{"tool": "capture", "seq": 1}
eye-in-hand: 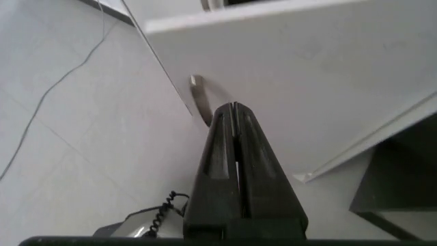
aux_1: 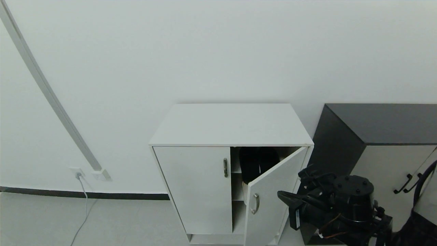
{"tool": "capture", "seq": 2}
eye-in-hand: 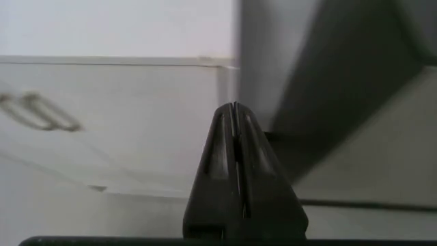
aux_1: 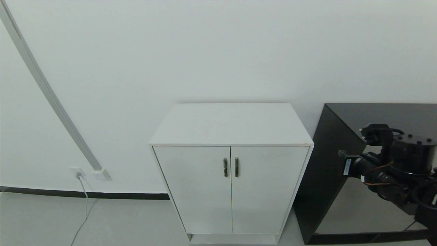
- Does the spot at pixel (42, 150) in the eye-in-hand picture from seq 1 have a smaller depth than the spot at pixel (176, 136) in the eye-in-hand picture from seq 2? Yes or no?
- no
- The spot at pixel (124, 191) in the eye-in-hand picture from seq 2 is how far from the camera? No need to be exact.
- about 98 centimetres
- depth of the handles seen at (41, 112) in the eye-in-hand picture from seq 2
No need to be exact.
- about 36 centimetres
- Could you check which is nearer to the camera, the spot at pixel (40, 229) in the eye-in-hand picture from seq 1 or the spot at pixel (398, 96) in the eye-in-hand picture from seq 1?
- the spot at pixel (398, 96) in the eye-in-hand picture from seq 1
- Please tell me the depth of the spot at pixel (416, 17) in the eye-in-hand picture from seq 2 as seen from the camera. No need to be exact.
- about 27 centimetres
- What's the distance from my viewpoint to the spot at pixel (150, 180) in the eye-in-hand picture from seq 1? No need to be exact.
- about 103 centimetres
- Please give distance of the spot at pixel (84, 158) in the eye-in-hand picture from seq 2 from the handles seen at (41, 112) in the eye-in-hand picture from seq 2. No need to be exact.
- about 24 centimetres
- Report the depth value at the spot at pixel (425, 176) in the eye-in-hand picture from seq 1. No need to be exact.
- about 52 centimetres
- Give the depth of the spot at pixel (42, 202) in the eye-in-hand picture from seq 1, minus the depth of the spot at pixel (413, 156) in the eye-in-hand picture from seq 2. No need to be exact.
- 62 centimetres
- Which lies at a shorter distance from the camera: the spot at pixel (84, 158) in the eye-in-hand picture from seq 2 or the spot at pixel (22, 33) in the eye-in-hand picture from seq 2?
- the spot at pixel (22, 33) in the eye-in-hand picture from seq 2
